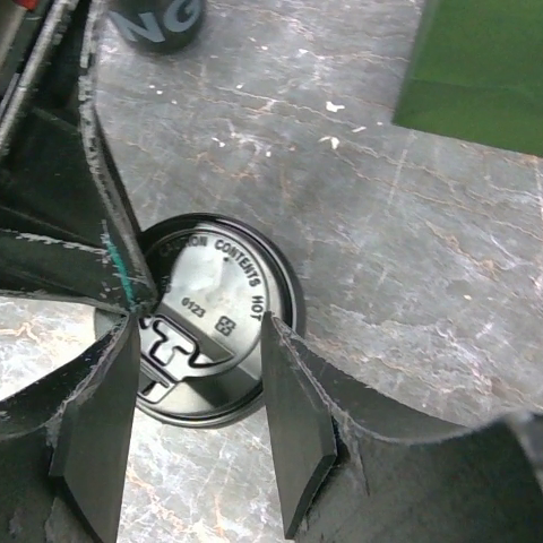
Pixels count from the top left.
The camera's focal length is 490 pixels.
Fingertips: closer than 20 mm to the lid seen at (225, 277)? Yes or no? -> No.
Identify whether the green paper bag seen at (541, 74) is left or right of the gripper in the image. -> Right.
How far does the camera sit from the green paper bag seen at (541, 74)? (in millimetres) -> About 223 mm.
